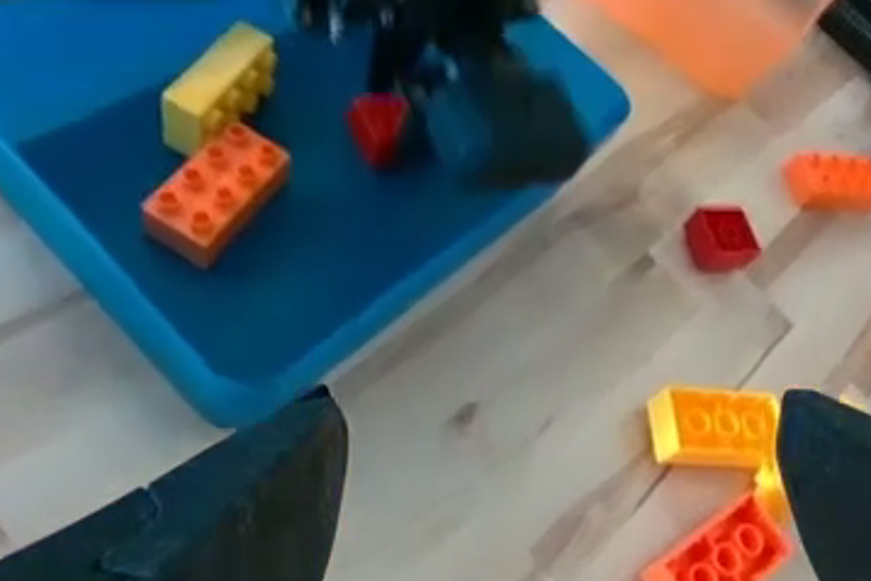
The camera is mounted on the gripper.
Measure the width of the orange brick at (x=215, y=193) from the image.
(1) 2 cm (2) 4 cm
(2) 4 cm
The length of the orange brick at (x=215, y=193) is what?
(1) 14 cm (2) 7 cm (3) 3 cm
(2) 7 cm
Let me know the depth of the yellow brick at (x=217, y=74).
(1) 56 cm (2) 36 cm (3) 23 cm
(2) 36 cm
